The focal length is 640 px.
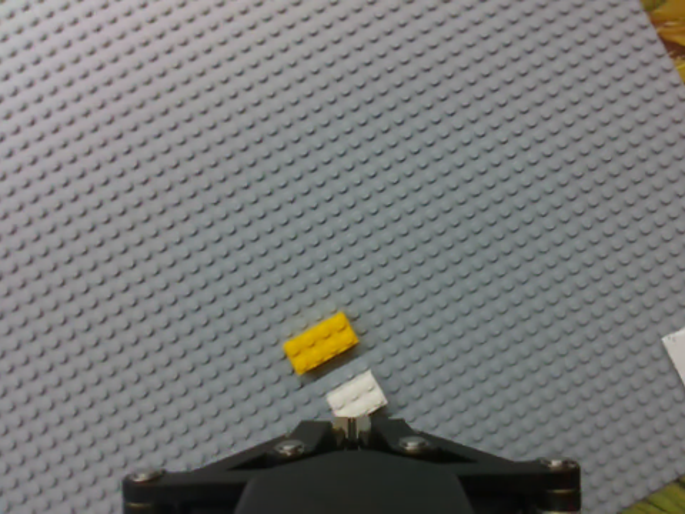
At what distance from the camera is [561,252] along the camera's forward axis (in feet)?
1.011

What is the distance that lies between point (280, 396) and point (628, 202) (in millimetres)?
193

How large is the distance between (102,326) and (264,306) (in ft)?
0.250

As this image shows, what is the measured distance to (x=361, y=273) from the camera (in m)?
0.309

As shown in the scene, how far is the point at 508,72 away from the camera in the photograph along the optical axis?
0.307 meters

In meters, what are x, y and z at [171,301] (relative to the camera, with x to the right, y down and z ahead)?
(-0.080, 0.021, 0.305)

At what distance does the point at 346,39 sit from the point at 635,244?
0.565 feet

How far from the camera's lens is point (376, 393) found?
0.303 metres

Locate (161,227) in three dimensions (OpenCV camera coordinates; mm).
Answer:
(-85, -14, 307)

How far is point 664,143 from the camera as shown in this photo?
0.311 metres

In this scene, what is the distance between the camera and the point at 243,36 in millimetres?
307

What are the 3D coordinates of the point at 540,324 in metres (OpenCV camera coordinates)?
(0.096, 0.033, 0.310)

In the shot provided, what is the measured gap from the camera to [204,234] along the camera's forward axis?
1.010 feet

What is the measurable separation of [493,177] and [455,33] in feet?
0.234

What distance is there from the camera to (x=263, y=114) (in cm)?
30.6

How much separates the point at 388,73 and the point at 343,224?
0.249ft

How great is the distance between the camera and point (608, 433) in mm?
311

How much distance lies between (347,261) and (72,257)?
0.129 meters
